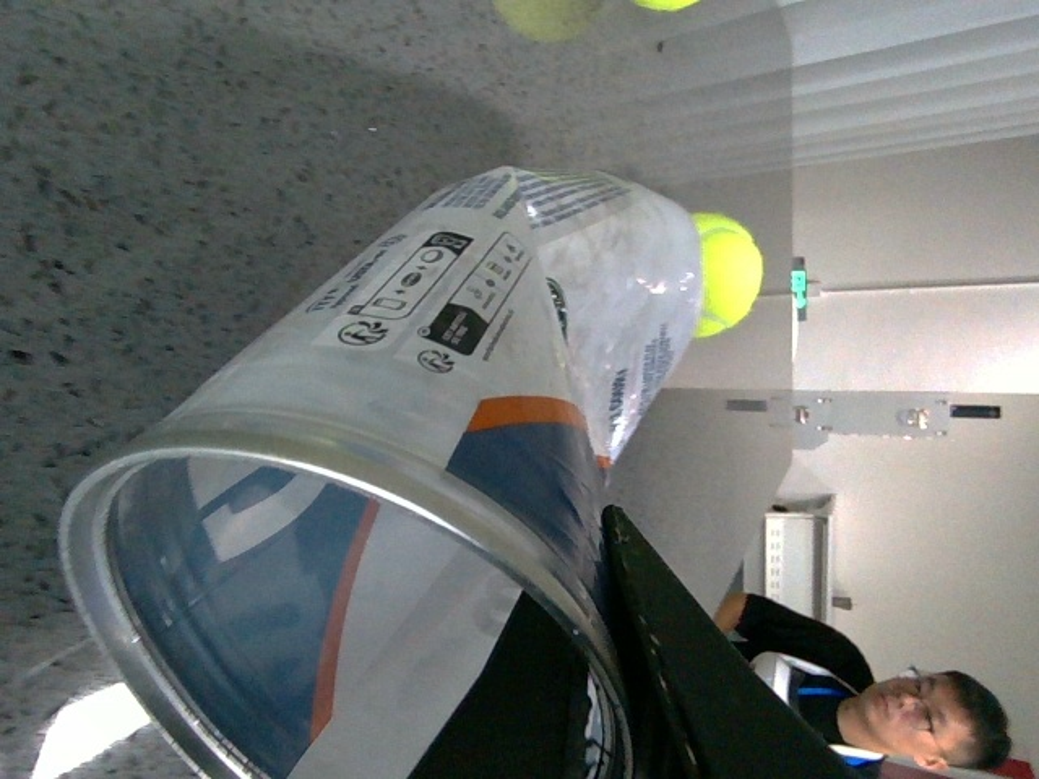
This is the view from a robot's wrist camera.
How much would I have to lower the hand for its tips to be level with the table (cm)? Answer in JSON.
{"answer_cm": 8.0}

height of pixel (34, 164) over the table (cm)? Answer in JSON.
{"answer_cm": 0.0}

